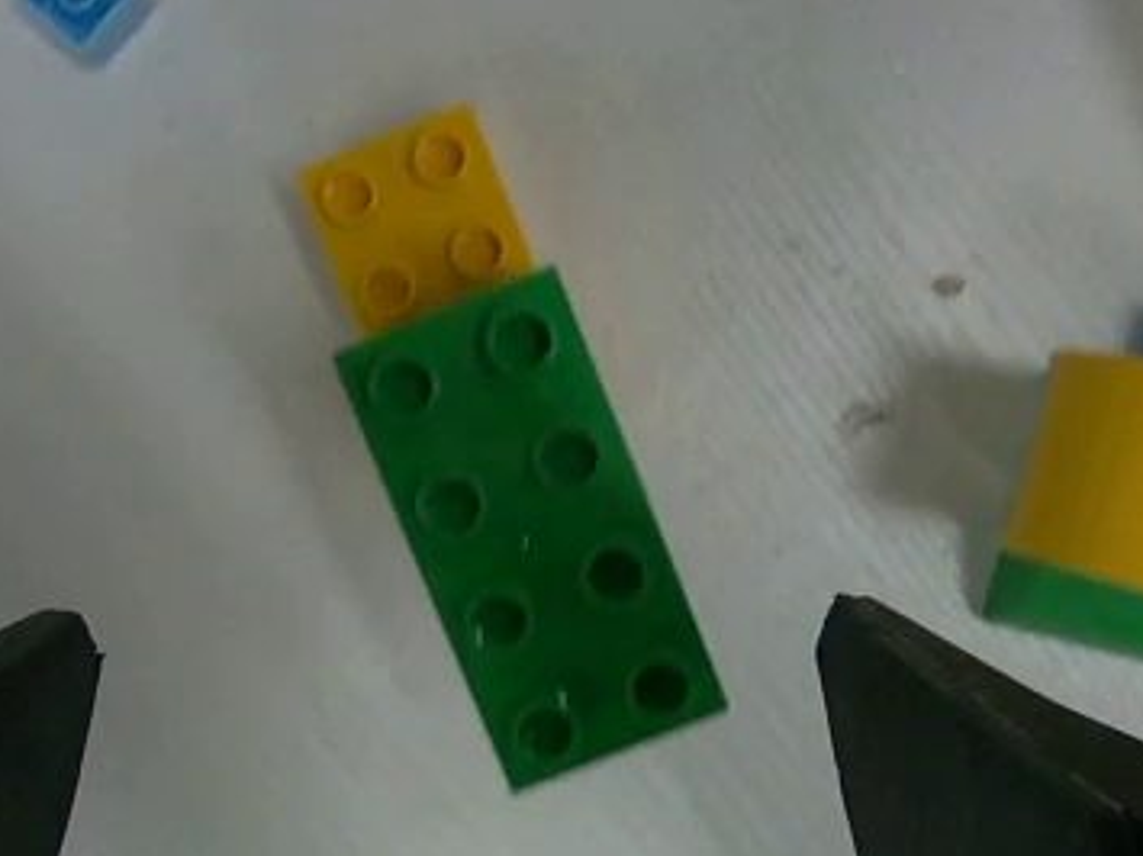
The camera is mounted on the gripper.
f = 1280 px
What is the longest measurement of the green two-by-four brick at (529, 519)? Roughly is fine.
Around 6 centimetres, longest side.

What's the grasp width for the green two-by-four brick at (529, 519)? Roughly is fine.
3 centimetres, roughly.

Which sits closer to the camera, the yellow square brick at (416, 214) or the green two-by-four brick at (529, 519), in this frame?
That would be the green two-by-four brick.

